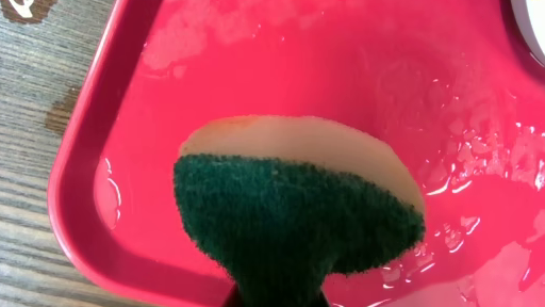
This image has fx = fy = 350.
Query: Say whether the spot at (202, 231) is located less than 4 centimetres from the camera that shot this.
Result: no
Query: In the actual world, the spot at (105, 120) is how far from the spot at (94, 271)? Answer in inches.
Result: 2.6 inches
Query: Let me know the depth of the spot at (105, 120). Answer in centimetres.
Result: 15.2 centimetres
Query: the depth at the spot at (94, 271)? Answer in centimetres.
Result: 15.0 centimetres
